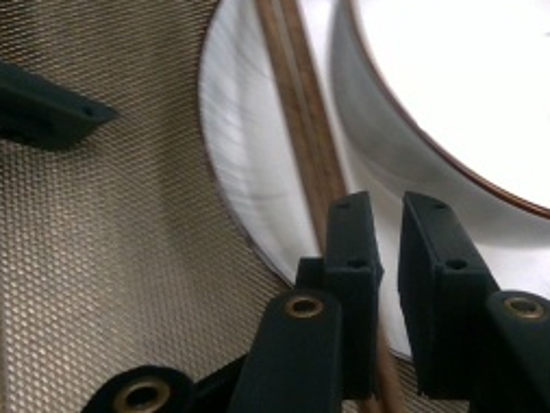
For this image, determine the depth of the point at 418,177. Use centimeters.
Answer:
10.8cm.
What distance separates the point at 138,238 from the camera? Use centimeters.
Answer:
The depth is 16.1cm.
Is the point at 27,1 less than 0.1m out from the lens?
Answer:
no
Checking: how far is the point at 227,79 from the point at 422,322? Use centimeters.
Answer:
roughly 10.8cm
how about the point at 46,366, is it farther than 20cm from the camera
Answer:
no
